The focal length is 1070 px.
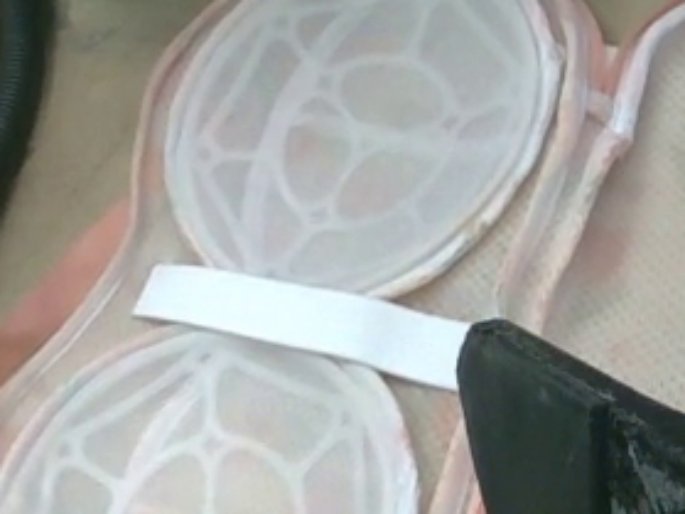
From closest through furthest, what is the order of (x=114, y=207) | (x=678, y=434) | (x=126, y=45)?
(x=678, y=434)
(x=114, y=207)
(x=126, y=45)

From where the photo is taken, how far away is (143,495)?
0.367 metres

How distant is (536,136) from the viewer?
14.18 inches

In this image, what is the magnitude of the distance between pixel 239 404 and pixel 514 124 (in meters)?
0.133

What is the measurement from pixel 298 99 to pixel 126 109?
96 millimetres

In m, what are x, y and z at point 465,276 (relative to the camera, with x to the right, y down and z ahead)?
(0.038, 0.006, 0.354)

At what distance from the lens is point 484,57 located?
0.389 metres

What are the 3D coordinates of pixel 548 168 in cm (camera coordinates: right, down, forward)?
(6.3, -2.8, 35.2)

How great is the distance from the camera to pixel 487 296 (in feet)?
1.143

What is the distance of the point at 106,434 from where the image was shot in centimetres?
37.8

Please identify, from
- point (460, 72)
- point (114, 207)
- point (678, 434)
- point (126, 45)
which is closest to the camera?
point (678, 434)

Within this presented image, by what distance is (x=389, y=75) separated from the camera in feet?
1.352

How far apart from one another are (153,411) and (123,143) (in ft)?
0.460

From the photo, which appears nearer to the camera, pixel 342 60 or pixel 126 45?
pixel 342 60

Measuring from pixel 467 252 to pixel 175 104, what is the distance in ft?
0.451

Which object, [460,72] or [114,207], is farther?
[114,207]

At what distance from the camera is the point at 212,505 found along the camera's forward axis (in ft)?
1.180

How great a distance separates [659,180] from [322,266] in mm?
113

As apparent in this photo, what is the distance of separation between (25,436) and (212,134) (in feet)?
0.450

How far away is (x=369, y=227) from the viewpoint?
0.386 meters

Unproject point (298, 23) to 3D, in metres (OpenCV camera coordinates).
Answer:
(-0.019, -0.093, 0.425)

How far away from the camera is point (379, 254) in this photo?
0.375 metres

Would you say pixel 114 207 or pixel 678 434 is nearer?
pixel 678 434
